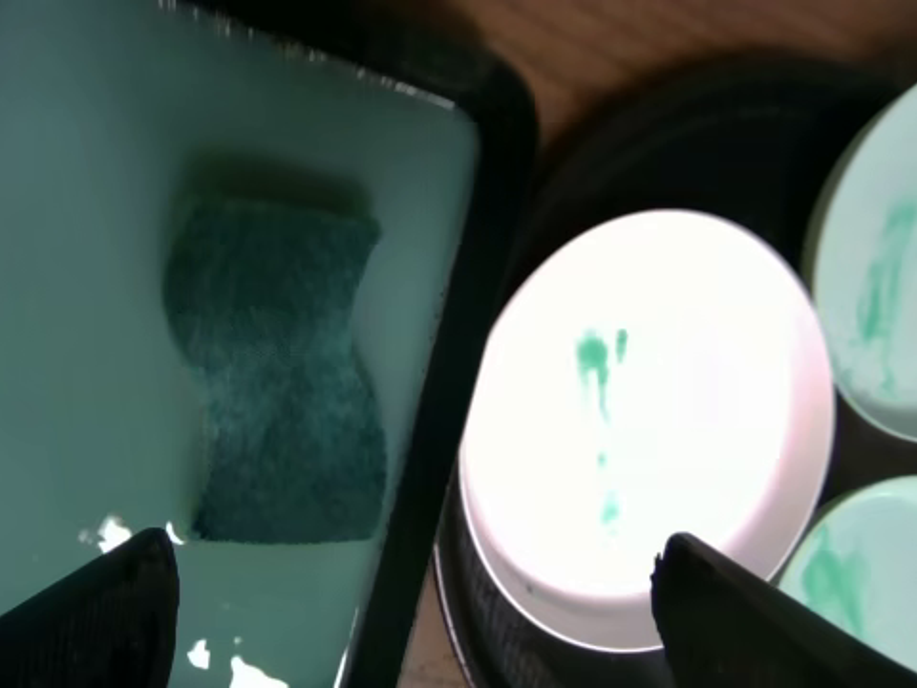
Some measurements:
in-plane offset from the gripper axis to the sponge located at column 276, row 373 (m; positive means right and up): (-0.046, -0.027)
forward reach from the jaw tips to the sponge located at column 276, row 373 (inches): 4.3
